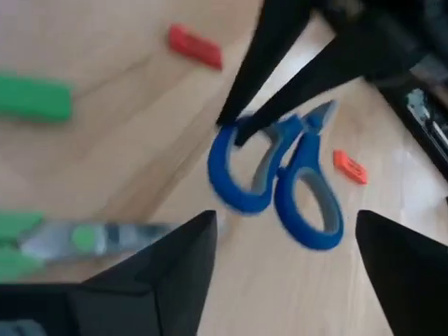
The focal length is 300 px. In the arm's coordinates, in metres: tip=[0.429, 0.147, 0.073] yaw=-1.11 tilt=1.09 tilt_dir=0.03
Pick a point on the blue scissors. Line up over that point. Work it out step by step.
Blue scissors: at (282, 176)
Going straight down, the gripper lands at: (180, 267)
Error right in the picture ≈ 0.013 m
Error up in the picture ≈ 0.031 m
Picture right, in the arm's axes = (cos(yaw), sin(yaw)) = (cos(-1.11), sin(-1.11)) = (0.445, -0.896)
Picture up, in the arm's axes = (-sin(yaw), cos(yaw)) = (0.896, 0.445)
Move = error right · picture right + error up · picture up = 0.013 · (0.445, -0.896) + 0.031 · (0.896, 0.445) = (0.034, 0.002) m
Goal = tip + move = (0.429, 0.147) + (0.034, 0.002) = (0.463, 0.149) m
Distance to move = √(0.034² + 0.002²) = 0.034 m
Lined up before the move (within 0.02 m)? 0.034 ≥ 0.02, so no
